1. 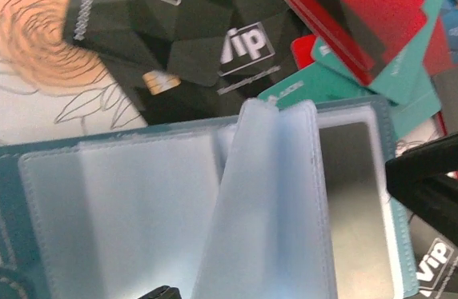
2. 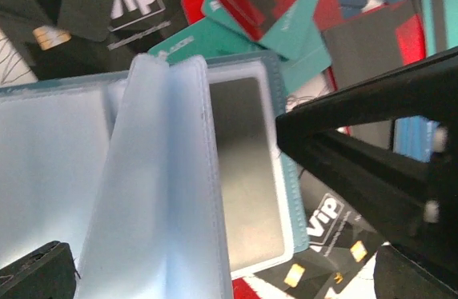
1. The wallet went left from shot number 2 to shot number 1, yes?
no
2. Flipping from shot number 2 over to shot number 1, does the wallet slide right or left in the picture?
right
